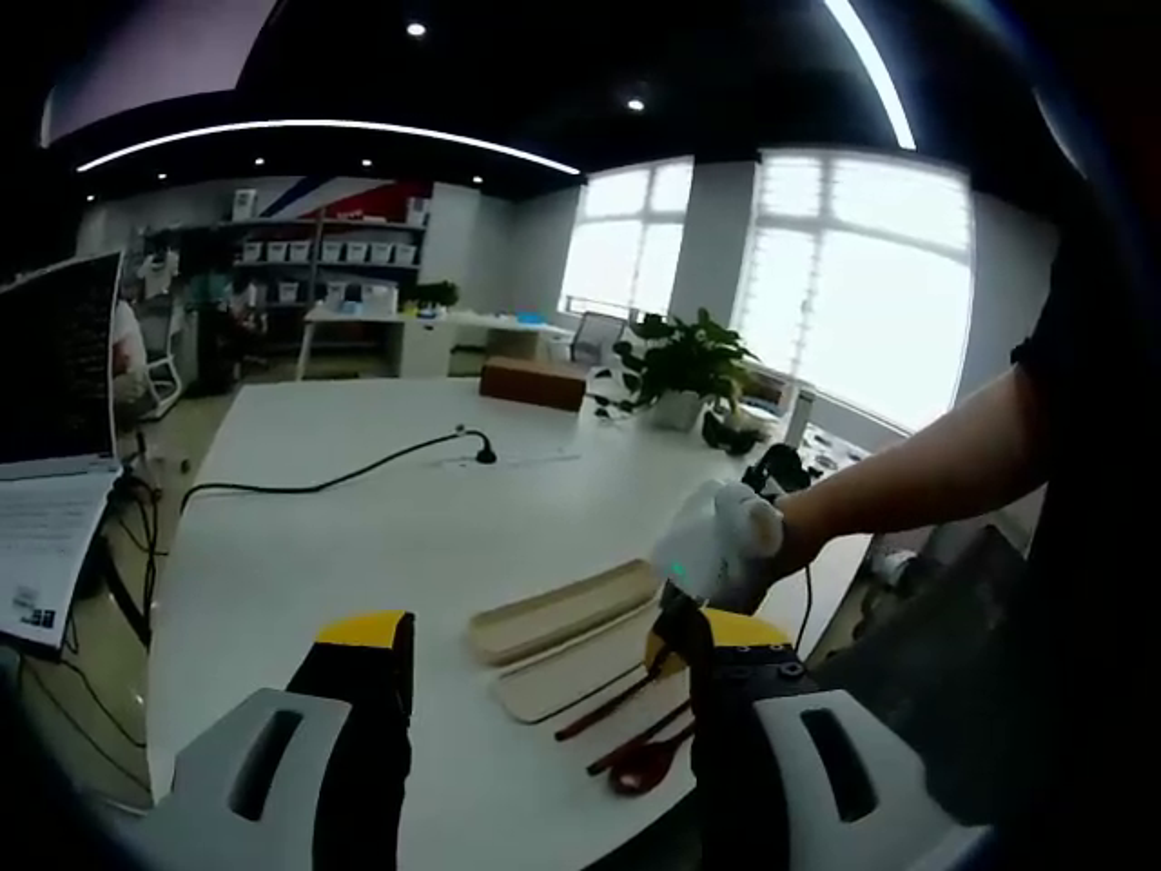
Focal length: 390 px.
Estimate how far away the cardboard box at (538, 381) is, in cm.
109.1
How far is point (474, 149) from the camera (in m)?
4.024
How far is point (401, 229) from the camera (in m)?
4.504
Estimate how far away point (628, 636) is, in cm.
36.8
